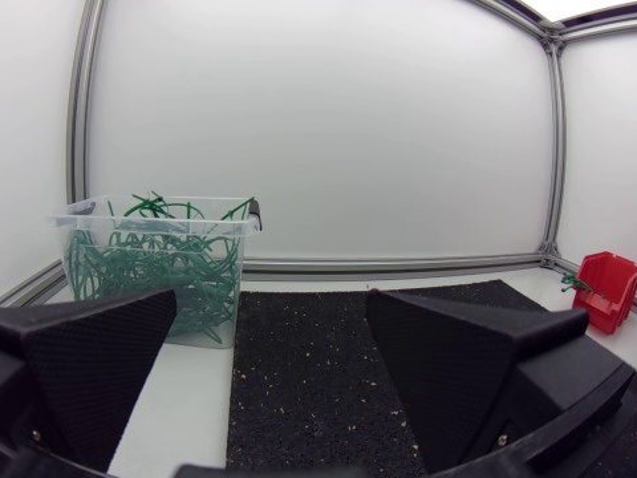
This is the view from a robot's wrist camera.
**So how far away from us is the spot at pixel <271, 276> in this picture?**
0.609 m

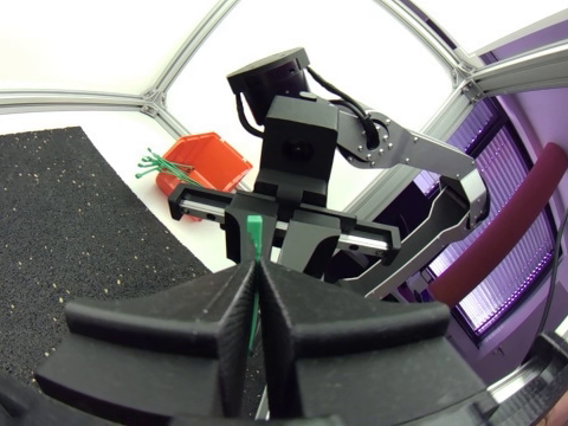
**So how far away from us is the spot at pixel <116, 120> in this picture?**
0.580 m

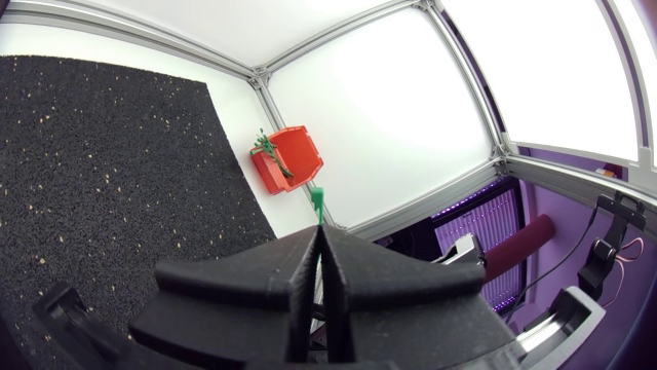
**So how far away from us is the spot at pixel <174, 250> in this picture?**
0.250 m

